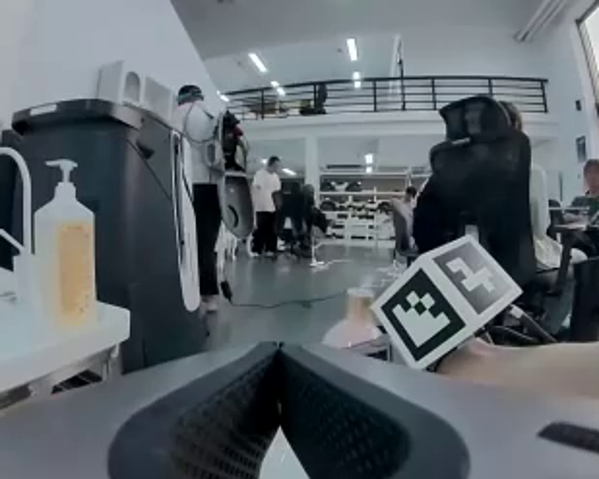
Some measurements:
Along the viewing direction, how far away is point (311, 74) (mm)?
about 6395 mm
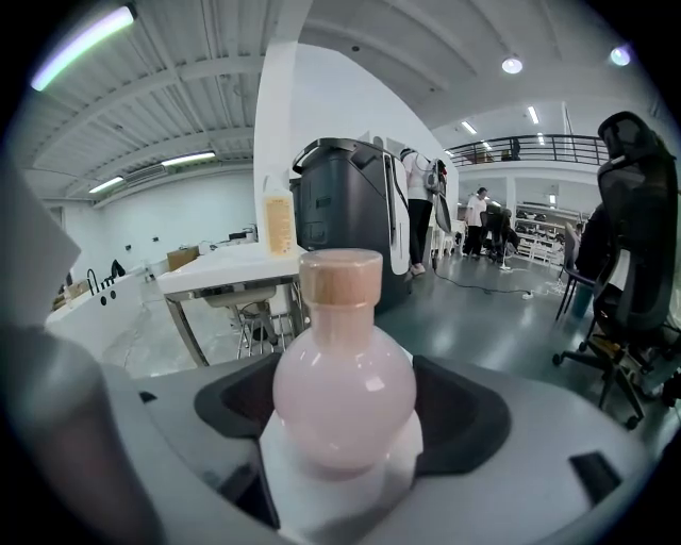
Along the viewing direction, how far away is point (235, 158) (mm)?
about 2781 mm
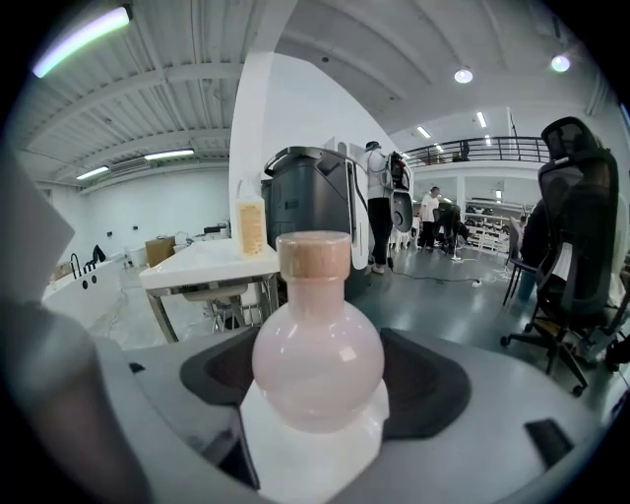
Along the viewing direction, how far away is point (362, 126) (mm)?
about 2223 mm
